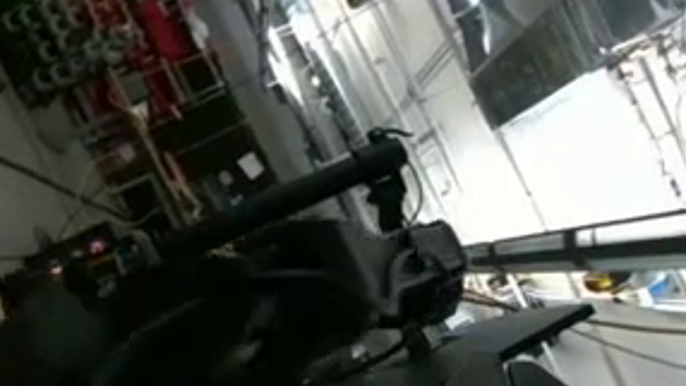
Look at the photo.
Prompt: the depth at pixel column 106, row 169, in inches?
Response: 180.8 inches

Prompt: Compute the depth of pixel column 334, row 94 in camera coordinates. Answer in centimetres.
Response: 521.3 centimetres

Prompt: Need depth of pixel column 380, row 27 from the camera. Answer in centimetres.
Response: 525.7 centimetres

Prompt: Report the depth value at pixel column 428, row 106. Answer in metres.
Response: 5.299 metres

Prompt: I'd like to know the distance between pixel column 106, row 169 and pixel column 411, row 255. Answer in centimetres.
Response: 435.6 centimetres

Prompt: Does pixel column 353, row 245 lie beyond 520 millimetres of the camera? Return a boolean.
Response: False

